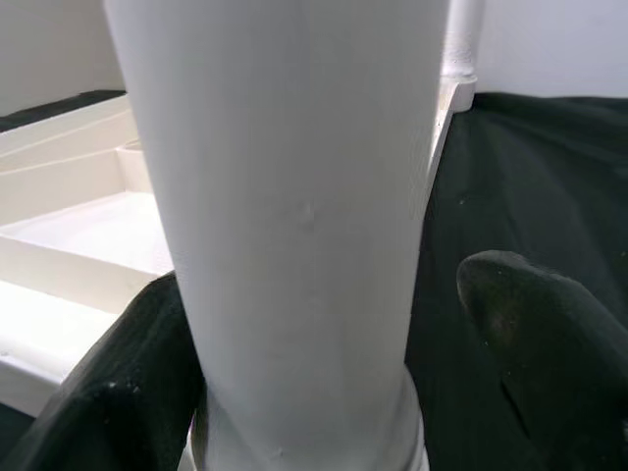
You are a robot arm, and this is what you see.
**Question:** So how far away from us is pixel [567, 299] in this picture?
Options: 4 centimeters | 7 centimeters
**Answer:** 7 centimeters

**Question:** So how far away from us is pixel [206, 316] in this picture (cm)? A rough figure will do.
**Answer:** 6 centimeters.

**Question:** So how far away from us is pixel [524, 358] in this picture?
Options: 4 centimeters | 1 centimeter | 7 centimeters | 2 centimeters
**Answer:** 7 centimeters

**Question:** So how far away from us is pixel [130, 341] in this picture?
Options: 3 centimeters | 6 centimeters | 13 centimeters
**Answer:** 6 centimeters

**Question:** So how far away from us is pixel [412, 423] in this picture?
Options: 5 centimeters | 4 centimeters | 8 centimeters
**Answer:** 8 centimeters

**Question:** So how far away from us is pixel [158, 370] in this picture?
Options: 2 centimeters | 10 centimeters | 6 centimeters | 4 centimeters
**Answer:** 6 centimeters

**Question:** From the camera, how far is pixel [496, 309]?
Options: 8 centimeters | 2 centimeters | 4 centimeters | 16 centimeters
**Answer:** 8 centimeters

